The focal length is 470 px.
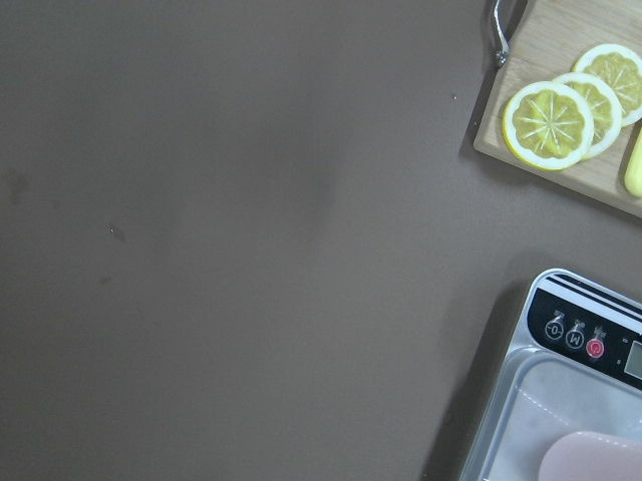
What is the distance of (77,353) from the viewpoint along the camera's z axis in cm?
28.0

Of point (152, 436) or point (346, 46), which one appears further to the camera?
point (346, 46)

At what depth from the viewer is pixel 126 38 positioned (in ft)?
0.988

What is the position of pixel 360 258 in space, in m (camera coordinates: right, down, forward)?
(0.025, 0.010, 0.303)

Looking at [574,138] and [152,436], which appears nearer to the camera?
[152,436]

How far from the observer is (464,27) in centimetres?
32.7

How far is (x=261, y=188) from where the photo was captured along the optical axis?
0.988 feet

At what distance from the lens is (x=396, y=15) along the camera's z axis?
1.057ft

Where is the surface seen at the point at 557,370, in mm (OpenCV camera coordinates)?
(138, 75, 273)

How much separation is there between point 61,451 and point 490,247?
295 millimetres

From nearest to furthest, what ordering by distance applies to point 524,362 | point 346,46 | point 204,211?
point 524,362 < point 204,211 < point 346,46

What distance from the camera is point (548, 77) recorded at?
1.030 feet

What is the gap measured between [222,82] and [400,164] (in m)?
0.129

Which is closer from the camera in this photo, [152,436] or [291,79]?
[152,436]

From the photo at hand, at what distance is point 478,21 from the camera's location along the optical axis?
329mm

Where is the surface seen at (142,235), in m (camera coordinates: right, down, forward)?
(-0.111, -0.005, 0.291)

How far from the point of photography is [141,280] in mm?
288

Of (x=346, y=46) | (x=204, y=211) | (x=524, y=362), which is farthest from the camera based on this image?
(x=346, y=46)

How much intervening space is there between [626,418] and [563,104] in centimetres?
19.8

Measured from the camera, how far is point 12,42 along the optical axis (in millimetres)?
293

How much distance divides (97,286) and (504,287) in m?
0.260

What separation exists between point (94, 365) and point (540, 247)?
0.296 metres

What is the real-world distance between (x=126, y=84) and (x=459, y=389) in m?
0.290
